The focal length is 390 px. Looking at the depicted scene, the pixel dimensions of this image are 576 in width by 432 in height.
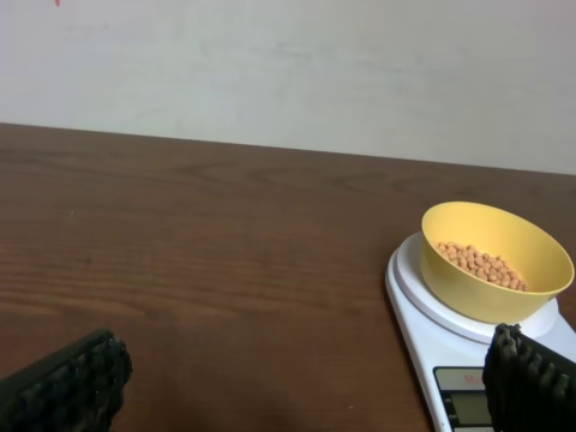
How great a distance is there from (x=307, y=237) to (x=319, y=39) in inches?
11.62

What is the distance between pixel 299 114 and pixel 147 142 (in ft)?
0.737

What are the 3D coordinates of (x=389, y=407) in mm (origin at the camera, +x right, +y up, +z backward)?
(69, -131, -261)

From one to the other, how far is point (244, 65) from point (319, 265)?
12.69 inches

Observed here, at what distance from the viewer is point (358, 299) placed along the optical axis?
346mm

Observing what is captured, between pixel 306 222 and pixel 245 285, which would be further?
pixel 306 222

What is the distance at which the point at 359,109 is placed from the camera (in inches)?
23.57

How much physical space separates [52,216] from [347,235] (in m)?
0.300

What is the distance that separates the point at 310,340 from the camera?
0.302 m

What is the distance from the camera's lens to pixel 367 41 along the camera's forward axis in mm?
546

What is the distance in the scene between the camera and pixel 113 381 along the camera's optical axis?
3.72 inches

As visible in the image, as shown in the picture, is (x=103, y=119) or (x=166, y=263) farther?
(x=103, y=119)

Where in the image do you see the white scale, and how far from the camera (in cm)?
[427,323], 30.0 cm

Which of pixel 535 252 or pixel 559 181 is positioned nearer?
pixel 535 252

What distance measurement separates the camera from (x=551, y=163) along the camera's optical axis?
2.242 feet

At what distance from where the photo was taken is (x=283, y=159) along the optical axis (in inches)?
22.80

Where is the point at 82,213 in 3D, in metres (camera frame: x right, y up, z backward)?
(-0.207, 0.003, -0.405)

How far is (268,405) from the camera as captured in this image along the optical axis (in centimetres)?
25.4

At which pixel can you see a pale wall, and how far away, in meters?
(285, 60), 0.550 meters

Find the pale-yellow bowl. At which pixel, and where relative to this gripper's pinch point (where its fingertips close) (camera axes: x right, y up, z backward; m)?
(498, 261), offset (0.188, -0.007, -0.250)
